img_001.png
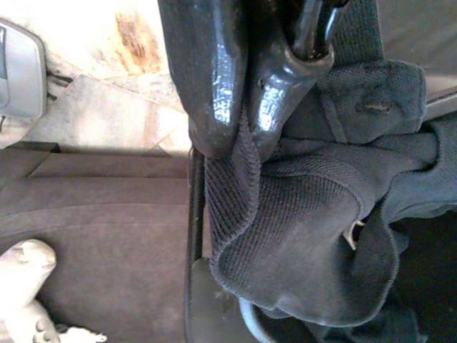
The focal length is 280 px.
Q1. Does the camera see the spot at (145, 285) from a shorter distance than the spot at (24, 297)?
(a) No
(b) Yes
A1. (a)

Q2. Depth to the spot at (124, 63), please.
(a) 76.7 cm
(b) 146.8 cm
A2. (a)

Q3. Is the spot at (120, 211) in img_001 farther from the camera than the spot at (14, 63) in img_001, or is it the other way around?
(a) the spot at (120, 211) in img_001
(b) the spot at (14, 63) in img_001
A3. (b)

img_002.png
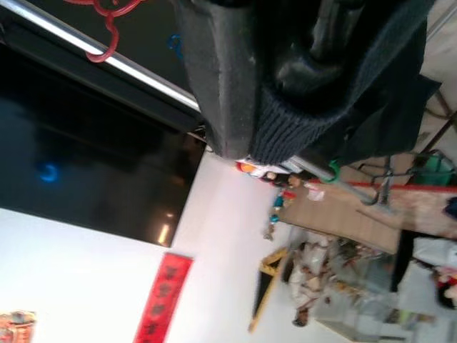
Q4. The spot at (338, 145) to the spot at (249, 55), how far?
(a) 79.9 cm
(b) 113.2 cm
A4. (a)

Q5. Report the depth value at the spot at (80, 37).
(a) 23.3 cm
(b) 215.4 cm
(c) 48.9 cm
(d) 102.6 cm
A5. (c)

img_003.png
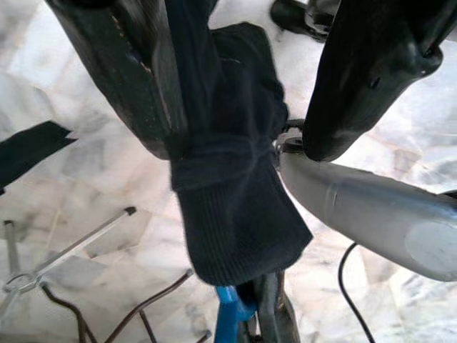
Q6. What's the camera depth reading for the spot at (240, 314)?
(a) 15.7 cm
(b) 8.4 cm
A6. (a)

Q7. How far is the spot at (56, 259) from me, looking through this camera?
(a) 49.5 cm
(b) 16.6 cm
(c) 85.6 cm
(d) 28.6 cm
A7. (c)

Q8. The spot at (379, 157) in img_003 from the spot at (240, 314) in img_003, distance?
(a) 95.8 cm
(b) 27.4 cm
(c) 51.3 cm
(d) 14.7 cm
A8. (a)

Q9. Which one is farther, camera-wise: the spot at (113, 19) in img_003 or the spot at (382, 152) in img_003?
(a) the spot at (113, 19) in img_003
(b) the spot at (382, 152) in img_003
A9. (b)

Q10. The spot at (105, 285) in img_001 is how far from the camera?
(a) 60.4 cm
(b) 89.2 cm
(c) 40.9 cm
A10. (a)

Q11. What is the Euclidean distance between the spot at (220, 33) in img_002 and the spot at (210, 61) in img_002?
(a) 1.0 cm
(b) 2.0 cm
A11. (a)

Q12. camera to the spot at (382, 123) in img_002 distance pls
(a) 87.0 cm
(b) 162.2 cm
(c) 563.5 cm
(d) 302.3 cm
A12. (a)

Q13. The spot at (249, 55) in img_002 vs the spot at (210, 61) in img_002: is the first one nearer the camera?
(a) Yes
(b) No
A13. (b)

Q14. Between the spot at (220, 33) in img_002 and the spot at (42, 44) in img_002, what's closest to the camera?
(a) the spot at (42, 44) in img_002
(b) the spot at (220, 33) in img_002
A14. (b)

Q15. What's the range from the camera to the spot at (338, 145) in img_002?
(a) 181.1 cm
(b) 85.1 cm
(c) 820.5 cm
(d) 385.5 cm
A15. (b)

